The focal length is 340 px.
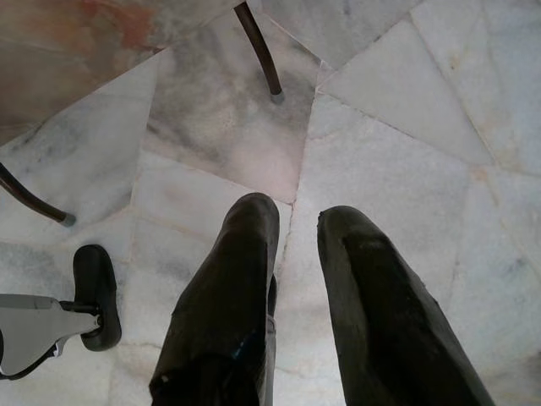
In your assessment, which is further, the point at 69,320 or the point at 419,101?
the point at 419,101

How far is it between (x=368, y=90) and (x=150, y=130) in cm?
43.3

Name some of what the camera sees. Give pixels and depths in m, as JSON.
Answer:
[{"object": "marble floor", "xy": [406, 152], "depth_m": 0.659}]

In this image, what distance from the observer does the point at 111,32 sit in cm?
36.5

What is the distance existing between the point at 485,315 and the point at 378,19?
610 mm

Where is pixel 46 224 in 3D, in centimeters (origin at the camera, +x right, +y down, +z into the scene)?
(-42.6, 4.8, 65.9)

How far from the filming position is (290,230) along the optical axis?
64.7 centimetres

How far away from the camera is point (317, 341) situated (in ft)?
2.068

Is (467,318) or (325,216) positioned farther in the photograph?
(467,318)

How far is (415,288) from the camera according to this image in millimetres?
64

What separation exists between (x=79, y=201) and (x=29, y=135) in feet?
0.554

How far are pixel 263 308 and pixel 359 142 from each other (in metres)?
0.637

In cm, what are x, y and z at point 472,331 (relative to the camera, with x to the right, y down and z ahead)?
(38.3, 24.5, 63.2)

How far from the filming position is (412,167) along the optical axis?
657 mm

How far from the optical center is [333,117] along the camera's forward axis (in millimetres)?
664

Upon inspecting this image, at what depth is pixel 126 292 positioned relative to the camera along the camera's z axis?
2.113ft

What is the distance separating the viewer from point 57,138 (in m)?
0.670

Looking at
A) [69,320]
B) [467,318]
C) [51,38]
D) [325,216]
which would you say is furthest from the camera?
[467,318]
